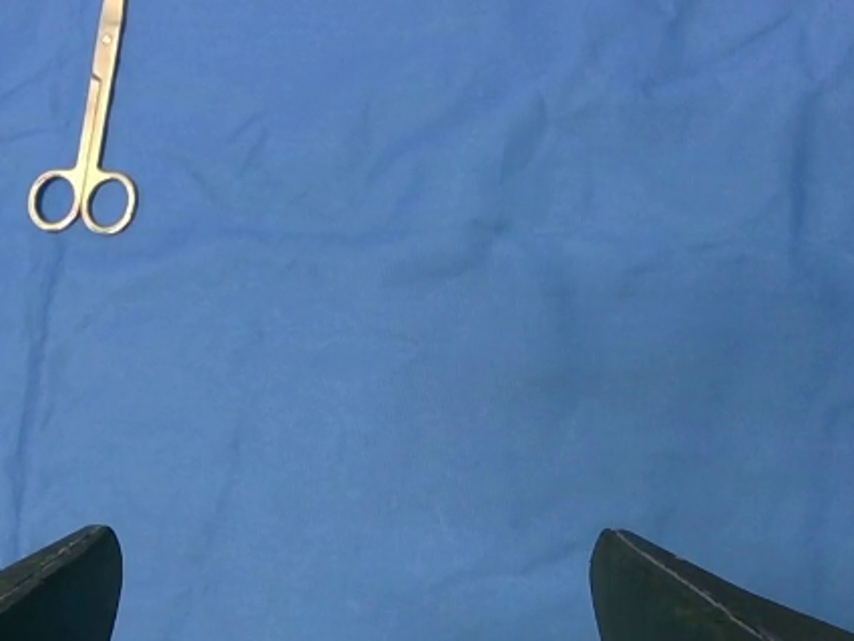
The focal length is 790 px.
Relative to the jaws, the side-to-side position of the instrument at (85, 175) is 11.7cm to the left.
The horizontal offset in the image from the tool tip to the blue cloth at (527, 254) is 6.8cm to the right.
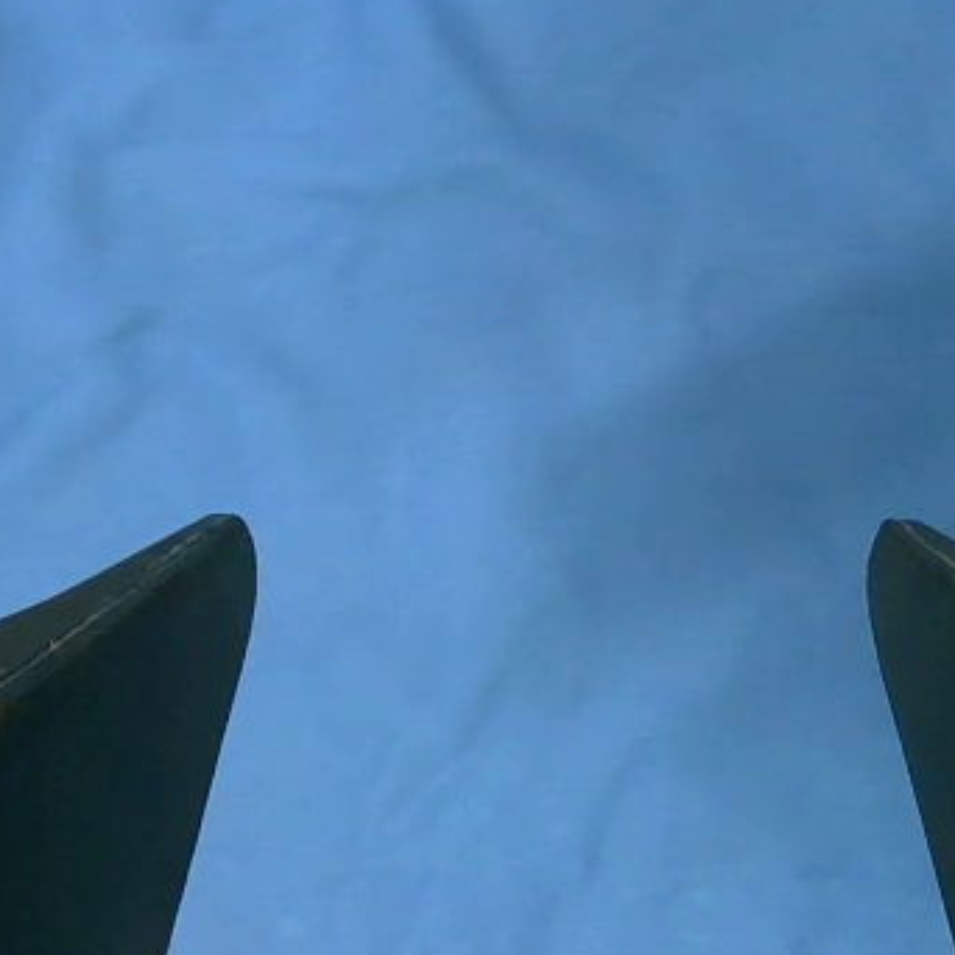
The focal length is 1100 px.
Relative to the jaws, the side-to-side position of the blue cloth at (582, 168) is 0.8cm to the right.
